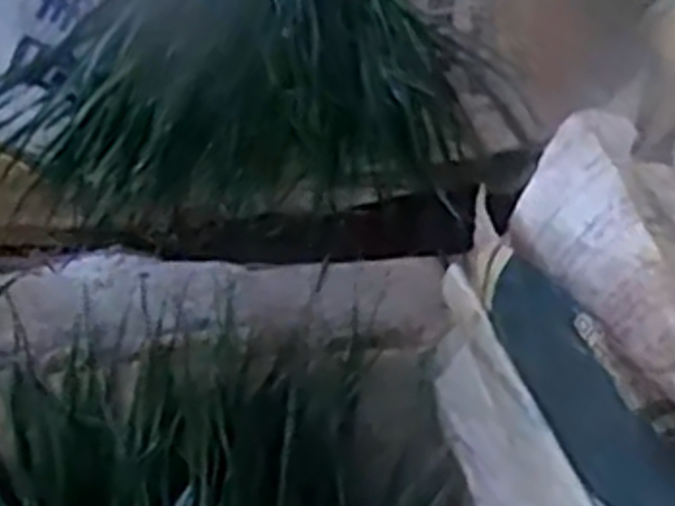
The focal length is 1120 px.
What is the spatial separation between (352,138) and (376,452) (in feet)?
1.20

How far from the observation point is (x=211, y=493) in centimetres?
78.2

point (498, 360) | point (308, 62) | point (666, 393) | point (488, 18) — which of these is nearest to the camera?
point (666, 393)

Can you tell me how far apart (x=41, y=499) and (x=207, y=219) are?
0.37m

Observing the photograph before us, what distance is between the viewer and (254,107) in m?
1.06

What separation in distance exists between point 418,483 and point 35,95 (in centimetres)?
60.1

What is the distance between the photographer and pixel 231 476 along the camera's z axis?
2.600ft

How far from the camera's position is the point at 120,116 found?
1061 mm

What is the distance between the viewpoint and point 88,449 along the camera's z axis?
0.80 metres

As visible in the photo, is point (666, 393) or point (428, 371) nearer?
point (666, 393)

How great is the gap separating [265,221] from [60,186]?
199 mm

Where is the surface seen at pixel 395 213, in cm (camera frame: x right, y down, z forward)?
(5.5, -3.8, 107.2)

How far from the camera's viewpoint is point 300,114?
3.469 feet

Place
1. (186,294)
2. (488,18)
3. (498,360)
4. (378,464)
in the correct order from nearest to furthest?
(498,360) → (378,464) → (186,294) → (488,18)

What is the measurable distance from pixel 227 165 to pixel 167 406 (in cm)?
29.5

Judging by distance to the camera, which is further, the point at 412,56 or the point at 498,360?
the point at 412,56

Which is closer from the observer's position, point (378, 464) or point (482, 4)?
point (378, 464)

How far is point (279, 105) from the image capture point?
1054mm

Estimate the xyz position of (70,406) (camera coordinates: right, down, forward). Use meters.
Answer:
(-0.198, 0.114, 0.839)

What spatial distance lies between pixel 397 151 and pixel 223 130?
167 millimetres

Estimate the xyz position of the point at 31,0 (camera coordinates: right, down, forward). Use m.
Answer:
(-0.334, -0.276, 1.216)

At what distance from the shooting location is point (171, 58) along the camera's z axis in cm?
107.2

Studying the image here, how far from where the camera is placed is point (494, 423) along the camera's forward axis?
744 millimetres
